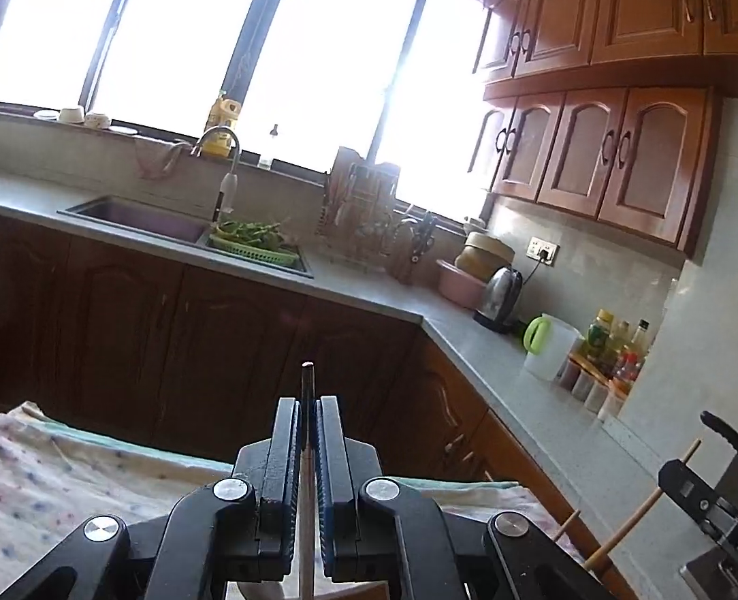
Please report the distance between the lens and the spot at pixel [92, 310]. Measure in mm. 1018 millimeters
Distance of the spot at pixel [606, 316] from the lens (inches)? 46.4 inches
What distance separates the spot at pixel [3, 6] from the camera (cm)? 101.6 centimeters
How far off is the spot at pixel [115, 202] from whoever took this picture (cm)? 131.3 centimeters
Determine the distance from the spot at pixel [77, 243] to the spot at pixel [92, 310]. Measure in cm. 20.4 centimeters
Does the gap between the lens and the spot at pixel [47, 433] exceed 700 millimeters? no
